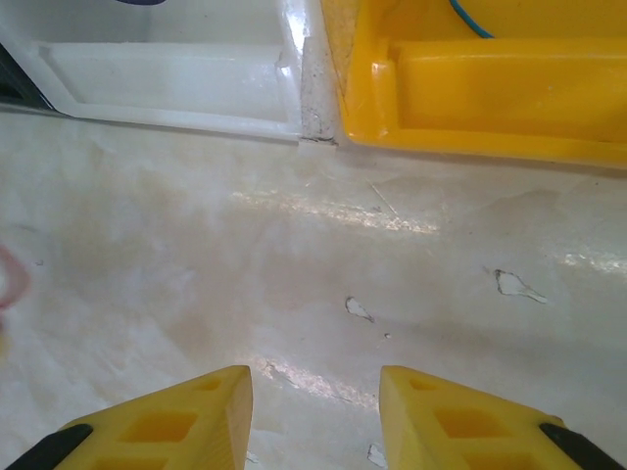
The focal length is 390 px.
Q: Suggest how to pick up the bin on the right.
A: Grip it by its rim and keep it level.
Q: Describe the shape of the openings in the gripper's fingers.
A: The openings are roughly four-sided, with slightly slanted edges.
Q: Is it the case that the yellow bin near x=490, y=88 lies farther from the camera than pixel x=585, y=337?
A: no
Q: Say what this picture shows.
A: A two-fingered gripper is over a worn, pale marbled surface, with a white bin and a yellow bin side by side at the far edge and a blurry pinkish-red curved shape at the left.
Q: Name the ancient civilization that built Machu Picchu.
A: The Inca civilization built Machu Picchu.
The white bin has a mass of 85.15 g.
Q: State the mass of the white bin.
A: 85.15 g
